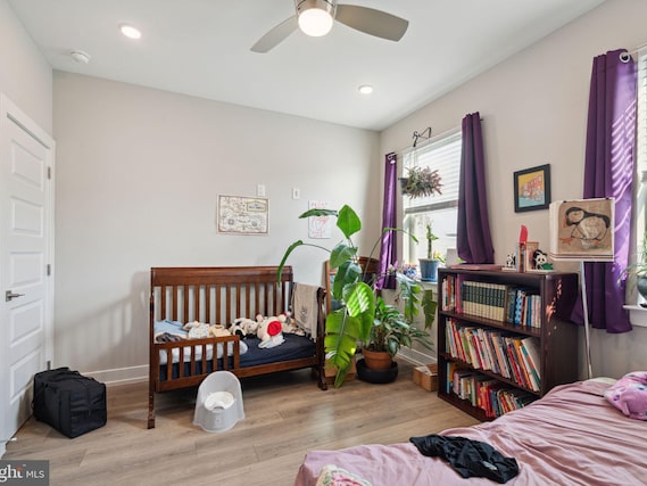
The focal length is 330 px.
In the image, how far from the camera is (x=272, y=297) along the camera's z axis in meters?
3.45

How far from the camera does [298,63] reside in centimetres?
263

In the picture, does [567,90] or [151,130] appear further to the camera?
[151,130]

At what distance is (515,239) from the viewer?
96.1 inches

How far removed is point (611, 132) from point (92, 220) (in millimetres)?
3811

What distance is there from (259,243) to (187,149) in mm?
1145

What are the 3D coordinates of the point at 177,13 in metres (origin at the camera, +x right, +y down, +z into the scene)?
(-0.92, -1.45, 2.11)

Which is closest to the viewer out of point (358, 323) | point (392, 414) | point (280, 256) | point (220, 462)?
point (220, 462)

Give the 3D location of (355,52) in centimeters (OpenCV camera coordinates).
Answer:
(24, -143, 247)

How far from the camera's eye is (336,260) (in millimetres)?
2806

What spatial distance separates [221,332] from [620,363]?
2.75 m

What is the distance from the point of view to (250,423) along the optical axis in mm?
2296

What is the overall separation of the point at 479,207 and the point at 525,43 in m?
1.21

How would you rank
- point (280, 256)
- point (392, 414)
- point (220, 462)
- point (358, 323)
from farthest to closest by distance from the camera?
point (280, 256) → point (358, 323) → point (392, 414) → point (220, 462)

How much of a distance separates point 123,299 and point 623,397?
3506 mm

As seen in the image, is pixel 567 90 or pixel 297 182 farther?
pixel 297 182

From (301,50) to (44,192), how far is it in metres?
2.26

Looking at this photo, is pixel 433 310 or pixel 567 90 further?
pixel 433 310

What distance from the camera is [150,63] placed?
2689mm

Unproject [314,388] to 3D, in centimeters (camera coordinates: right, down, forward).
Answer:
(-8, 128, 291)

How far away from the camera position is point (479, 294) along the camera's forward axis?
237 cm

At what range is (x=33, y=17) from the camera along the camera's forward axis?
2202mm

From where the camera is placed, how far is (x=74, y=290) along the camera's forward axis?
287 centimetres
